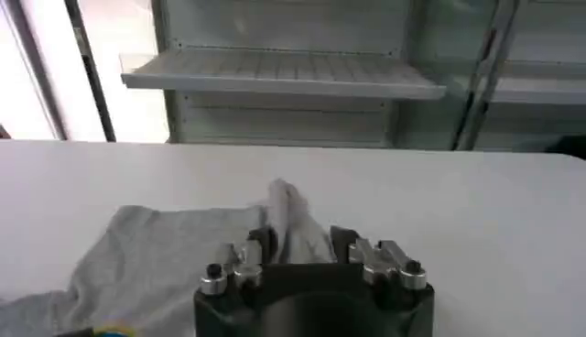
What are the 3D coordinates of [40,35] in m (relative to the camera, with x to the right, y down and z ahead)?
(-1.141, -0.619, 1.339)

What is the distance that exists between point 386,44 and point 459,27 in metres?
0.18

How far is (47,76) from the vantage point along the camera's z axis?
1.45 m

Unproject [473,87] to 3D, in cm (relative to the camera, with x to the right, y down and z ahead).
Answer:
(45.8, -22.4, 77.7)

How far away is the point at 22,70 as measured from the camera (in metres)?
1.45

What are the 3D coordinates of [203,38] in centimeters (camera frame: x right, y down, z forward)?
(-25.3, -37.1, 82.3)

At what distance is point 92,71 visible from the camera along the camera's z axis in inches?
29.11

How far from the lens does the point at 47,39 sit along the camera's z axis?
135.2cm

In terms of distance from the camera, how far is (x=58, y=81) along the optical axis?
1462mm

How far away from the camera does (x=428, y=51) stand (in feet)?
2.81

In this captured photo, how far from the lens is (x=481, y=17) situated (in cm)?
70.7

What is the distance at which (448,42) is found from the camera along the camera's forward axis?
813 mm

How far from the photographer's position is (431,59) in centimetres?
85.3
